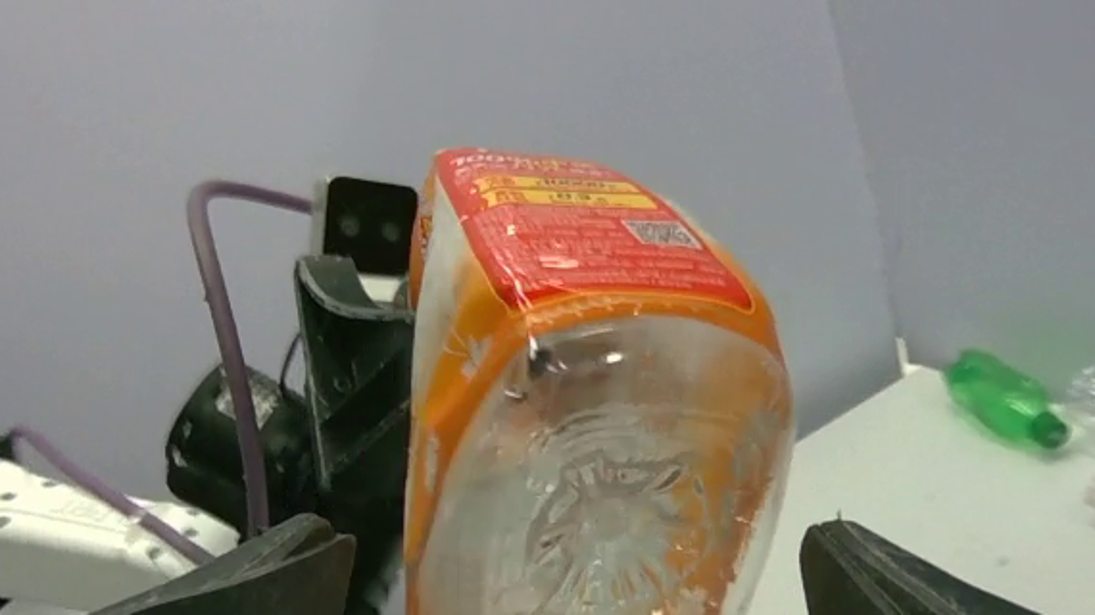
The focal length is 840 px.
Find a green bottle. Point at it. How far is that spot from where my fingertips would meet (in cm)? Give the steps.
Where the fingertips would meet: at (572, 532), depth ≈ 14.9 cm
Green bottle: at (994, 391), depth ≈ 82.2 cm
Ahead = object depth - fingertip depth = 82.2 - 14.9 = 67.3 cm
Right of the fingertips ≈ 40.4 cm
Down from the fingertips ≈ -5.6 cm
Straight-line distance = √(ahead² + right² + down²) = √(67.3² + 40.4² + (-5.6)²) = 78.7 cm
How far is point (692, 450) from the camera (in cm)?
15.1
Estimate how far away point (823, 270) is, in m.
0.95
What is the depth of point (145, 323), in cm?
67.7
